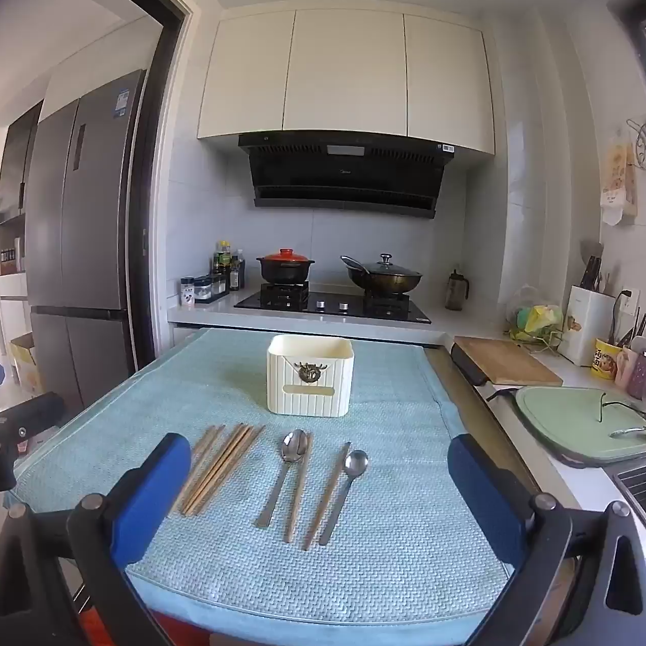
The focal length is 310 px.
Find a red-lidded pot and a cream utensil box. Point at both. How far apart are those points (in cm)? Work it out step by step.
Red-lidded pot: at (284, 266), depth ≈ 123.6 cm
Cream utensil box: at (310, 372), depth ≈ 56.2 cm
Gap across the image ≈ 37.9 cm
Depth gap = 123.6 − 56.2 = 67.4 cm
Distance = √(gap across the image² + depth gap²) = √(37.9² + 67.4²) = 77.3 cm
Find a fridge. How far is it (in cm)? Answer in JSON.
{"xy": [75, 202], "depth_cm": 94.1}
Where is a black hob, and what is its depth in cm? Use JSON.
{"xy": [276, 296], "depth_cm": 127.5}
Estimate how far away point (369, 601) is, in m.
0.237
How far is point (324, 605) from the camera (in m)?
0.233
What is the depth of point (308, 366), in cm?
55.9
